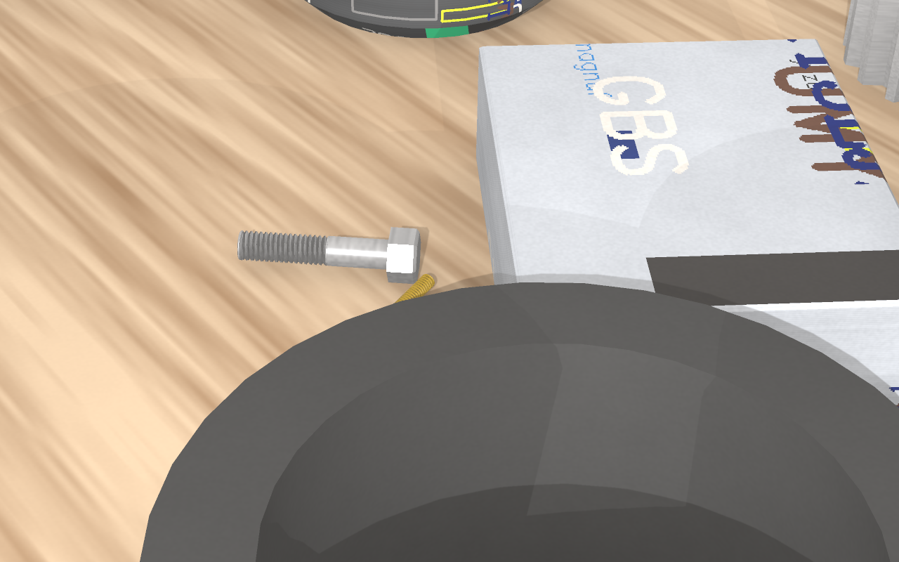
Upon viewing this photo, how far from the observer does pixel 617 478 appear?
0.776 feet

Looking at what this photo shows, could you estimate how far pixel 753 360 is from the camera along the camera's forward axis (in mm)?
220

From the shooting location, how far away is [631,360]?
0.222 meters

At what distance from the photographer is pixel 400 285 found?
0.310m

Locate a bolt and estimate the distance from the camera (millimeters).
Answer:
[339,251], 307 millimeters

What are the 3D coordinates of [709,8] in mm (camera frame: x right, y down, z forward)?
(65, -68, 399)

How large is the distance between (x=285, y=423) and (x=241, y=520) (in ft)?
0.058

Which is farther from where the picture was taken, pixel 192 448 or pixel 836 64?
pixel 836 64

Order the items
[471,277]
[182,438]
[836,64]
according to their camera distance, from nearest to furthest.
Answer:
[182,438] → [471,277] → [836,64]

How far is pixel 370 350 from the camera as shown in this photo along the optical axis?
221mm

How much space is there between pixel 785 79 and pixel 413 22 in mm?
97

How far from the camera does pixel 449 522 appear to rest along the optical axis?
0.788ft

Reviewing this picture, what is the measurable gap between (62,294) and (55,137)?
0.056m

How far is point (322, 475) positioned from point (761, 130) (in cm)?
12.9

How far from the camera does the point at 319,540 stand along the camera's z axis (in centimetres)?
22.0

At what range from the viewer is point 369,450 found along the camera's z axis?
0.221m

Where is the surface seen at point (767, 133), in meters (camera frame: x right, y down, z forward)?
(0.060, -0.028, 0.302)

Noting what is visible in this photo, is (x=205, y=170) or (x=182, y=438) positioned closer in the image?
(x=182, y=438)
